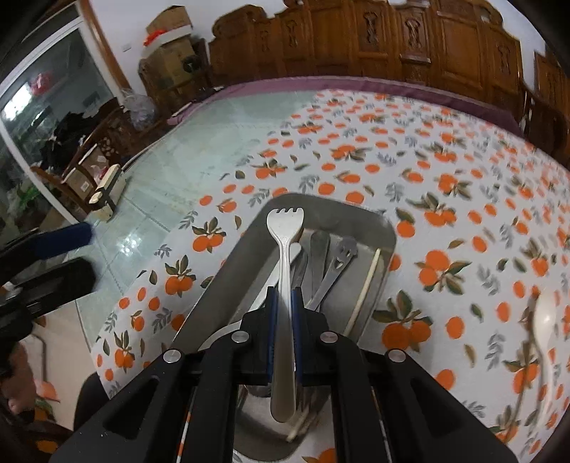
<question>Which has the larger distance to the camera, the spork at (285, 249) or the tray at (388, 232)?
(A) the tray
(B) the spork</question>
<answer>(A) the tray</answer>
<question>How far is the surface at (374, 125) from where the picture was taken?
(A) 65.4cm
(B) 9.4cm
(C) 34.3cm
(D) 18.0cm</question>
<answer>(C) 34.3cm</answer>
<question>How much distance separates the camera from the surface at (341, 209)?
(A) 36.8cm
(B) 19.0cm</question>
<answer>(B) 19.0cm</answer>
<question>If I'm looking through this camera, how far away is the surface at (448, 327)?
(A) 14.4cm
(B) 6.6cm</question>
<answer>(A) 14.4cm</answer>
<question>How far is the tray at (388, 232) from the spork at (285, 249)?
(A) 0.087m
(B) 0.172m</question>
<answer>(A) 0.087m</answer>
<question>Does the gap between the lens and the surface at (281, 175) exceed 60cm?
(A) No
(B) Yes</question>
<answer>(A) No</answer>
